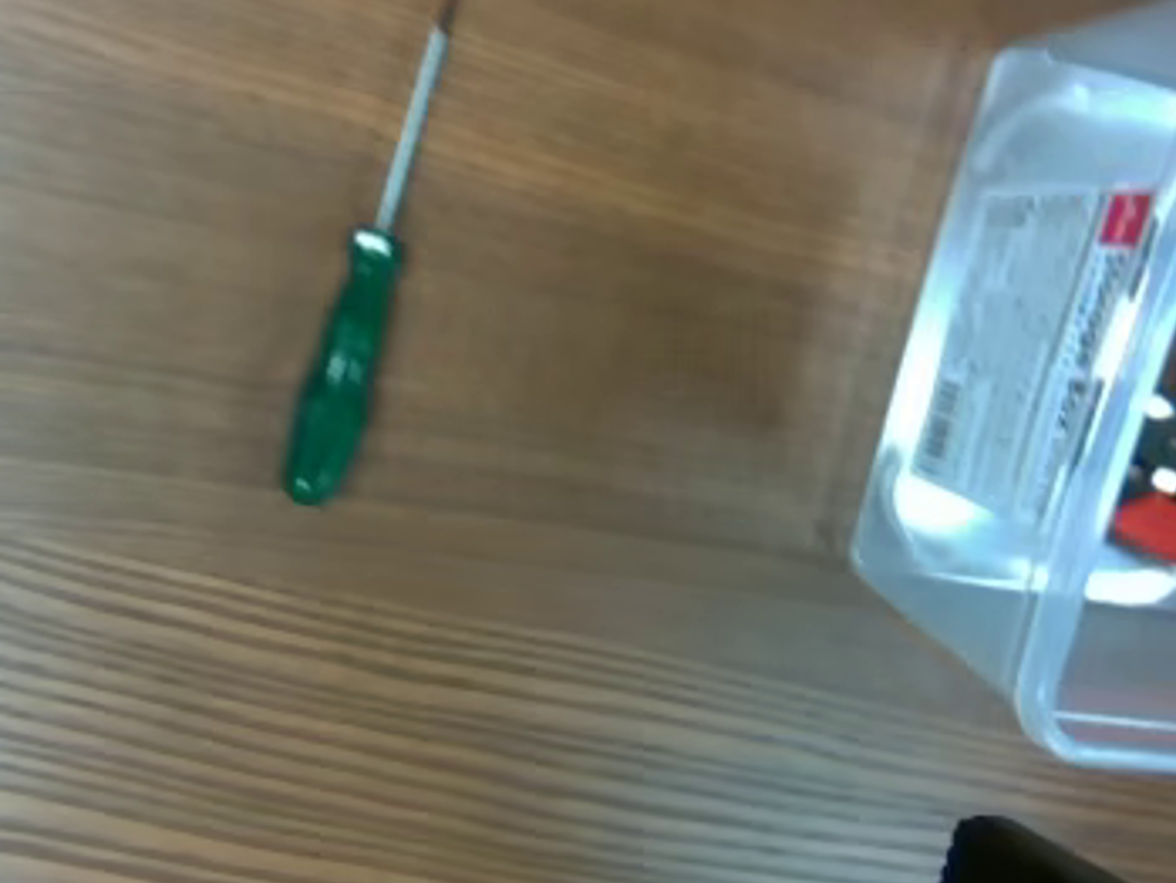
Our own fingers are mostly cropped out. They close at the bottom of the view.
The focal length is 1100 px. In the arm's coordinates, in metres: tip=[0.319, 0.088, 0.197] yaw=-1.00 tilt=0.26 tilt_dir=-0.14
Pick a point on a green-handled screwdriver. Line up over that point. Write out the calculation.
Green-handled screwdriver: pixel (342, 372)
Where the gripper would land: (296, 418)
Gap right in the image ≈ 0.013 m
Gap up in the image ≈ 0.012 m
Image right, in the arm's axes = (cos(yaw), sin(yaw)) = (cos(-1.00), sin(-1.00)) = (0.540, -0.841)
Image up, in the arm's axes = (-sin(yaw), cos(yaw)) = (0.841, 0.540)
Move = gap right × image right + gap up × image up = 0.013 × (0.540, -0.841) + 0.012 × (0.841, 0.540) = (0.017, -0.004) m
Goal = tip + move = (0.319, 0.088) + (0.017, -0.004) = (0.336, 0.084) m
Distance to move = √(0.017² + (-0.004)²) = 0.017 m
Lined up before moving (within 0.02 m)? 0.017 < 0.02, so yes
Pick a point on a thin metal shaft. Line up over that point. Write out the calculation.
Thin metal shaft: pixel (439, 38)
Where the gripper would land: (296, 418)
Gap right in the image ≈ 0.039 m
Gap up in the image ≈ 0.095 m
Image right, in the arm's axes = (cos(yaw), sin(yaw)) = (cos(-1.00), sin(-1.00)) = (0.540, -0.841)
Image up, in the arm's axes = (-sin(yaw), cos(yaw)) = (0.841, 0.540)
Move = gap right × image right + gap up × image up = 0.039 × (0.540, -0.841) + 0.095 × (0.841, 0.540) = (0.101, 0.019) m
Goal = tip + move = (0.319, 0.088) + (0.101, 0.019) = (0.420, 0.107) m
Distance to move = √(0.101² + 0.019²) = 0.103 m
Lined up before moving (within 0.02 m)? 0.103 ≥ 0.02, so no
